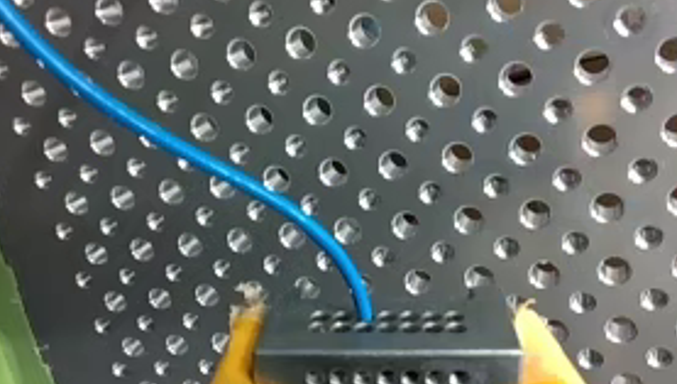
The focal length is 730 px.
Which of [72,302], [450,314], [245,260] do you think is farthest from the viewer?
[72,302]

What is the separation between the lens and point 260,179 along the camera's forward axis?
0.241 m

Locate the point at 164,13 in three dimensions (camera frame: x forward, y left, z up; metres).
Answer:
(0.231, 0.052, 0.054)

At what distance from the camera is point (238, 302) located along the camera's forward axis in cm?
26.4

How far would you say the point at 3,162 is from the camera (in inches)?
10.79

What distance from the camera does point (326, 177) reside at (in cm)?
23.4

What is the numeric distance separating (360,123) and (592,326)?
95 mm

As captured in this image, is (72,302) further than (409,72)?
Yes

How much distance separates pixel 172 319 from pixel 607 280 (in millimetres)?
156

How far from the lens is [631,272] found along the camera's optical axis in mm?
212

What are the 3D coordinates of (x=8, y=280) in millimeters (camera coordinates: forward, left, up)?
(296, 130, -35)

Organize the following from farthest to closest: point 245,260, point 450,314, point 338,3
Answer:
point 245,260 → point 338,3 → point 450,314

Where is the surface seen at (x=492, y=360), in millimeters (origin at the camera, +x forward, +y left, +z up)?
(111, -24, -26)

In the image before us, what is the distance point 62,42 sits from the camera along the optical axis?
9.71 inches

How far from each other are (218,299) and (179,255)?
2.1 centimetres

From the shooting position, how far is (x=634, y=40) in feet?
0.622

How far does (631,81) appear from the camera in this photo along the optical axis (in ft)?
0.634

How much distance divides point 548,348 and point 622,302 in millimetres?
109

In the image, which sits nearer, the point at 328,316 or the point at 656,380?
the point at 328,316

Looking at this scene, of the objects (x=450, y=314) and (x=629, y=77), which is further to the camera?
(x=629, y=77)

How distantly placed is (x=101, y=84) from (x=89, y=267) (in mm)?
73

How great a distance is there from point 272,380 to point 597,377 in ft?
0.490

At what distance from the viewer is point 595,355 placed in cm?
23.0
